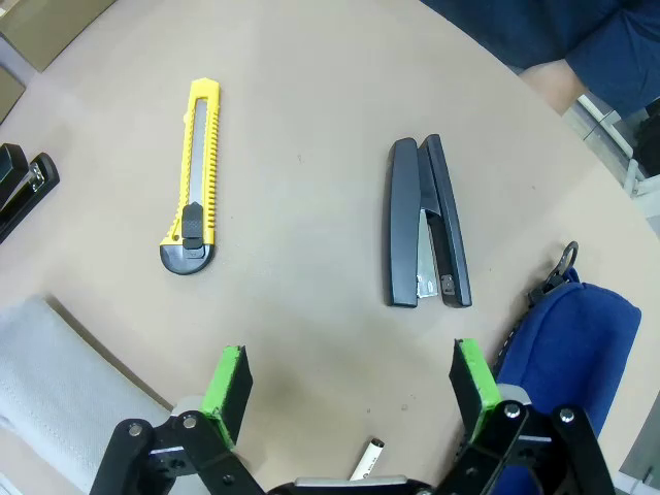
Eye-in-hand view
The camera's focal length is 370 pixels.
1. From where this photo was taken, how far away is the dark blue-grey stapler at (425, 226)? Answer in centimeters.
23.9
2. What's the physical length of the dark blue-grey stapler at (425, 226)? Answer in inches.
4.2
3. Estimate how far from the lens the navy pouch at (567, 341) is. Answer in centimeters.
22.6
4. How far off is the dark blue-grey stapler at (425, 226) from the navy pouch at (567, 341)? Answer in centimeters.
13.7
